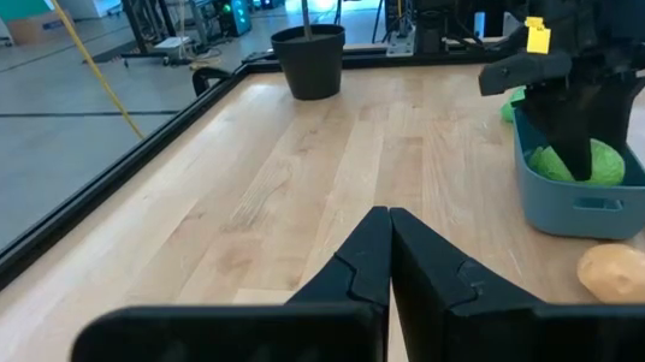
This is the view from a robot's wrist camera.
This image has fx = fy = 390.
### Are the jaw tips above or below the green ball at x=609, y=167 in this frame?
The jaw tips appear below the green ball at x=609, y=167 in the frame.

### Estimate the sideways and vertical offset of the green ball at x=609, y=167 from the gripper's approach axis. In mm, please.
Go 187 mm right and 54 mm down.

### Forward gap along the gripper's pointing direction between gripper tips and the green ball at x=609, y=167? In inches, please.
About 7.4 in, forward only.

